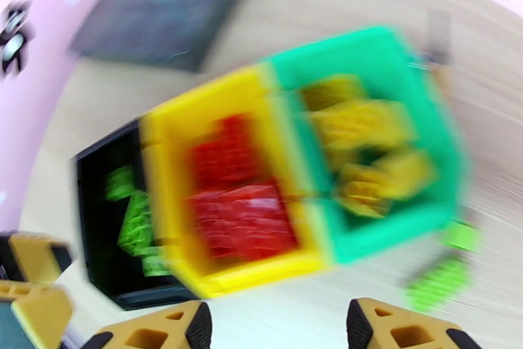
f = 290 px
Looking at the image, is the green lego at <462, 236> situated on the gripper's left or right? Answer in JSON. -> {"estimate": "right"}
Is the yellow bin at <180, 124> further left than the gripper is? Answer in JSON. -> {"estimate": true}
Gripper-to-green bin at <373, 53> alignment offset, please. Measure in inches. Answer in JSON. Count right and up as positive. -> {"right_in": 3.5, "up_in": 2.7}
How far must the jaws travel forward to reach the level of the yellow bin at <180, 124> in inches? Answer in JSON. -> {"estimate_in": 8.1}
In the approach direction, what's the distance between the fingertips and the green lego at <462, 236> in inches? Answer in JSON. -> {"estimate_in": 4.0}
